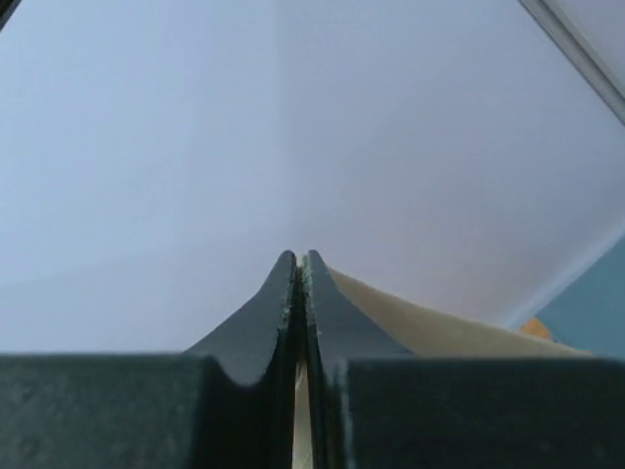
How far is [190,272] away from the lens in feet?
2.843

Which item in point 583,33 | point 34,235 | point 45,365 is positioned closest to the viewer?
point 45,365

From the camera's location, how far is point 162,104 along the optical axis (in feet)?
2.401

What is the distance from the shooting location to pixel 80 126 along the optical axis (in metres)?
0.731

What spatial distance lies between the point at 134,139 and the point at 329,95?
293 millimetres

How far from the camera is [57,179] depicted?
0.765 m

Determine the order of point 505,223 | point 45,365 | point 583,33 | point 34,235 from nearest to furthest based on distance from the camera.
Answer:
point 45,365
point 583,33
point 34,235
point 505,223

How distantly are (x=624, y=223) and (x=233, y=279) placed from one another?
0.670 meters

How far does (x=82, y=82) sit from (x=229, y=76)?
20.3 centimetres

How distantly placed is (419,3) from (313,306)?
70.1 centimetres

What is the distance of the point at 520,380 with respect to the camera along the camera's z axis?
0.033 metres

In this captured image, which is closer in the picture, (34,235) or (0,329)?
(34,235)

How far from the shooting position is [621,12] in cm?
57.6

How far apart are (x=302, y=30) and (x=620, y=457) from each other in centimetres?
73.8

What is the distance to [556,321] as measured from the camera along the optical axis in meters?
0.822

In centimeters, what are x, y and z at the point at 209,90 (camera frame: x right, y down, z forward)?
(-14.7, -20.5, 73.1)

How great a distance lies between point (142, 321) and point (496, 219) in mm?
623

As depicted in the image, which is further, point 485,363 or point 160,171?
point 160,171

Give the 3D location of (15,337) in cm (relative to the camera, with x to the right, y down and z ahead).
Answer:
(-50.8, 17.6, 89.1)

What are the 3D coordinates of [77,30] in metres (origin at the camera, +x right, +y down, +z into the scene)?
(-0.313, -0.272, 0.669)

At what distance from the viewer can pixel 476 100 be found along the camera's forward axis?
77.5 centimetres

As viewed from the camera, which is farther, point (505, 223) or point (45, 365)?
point (505, 223)

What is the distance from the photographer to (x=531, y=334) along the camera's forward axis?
0.887 metres
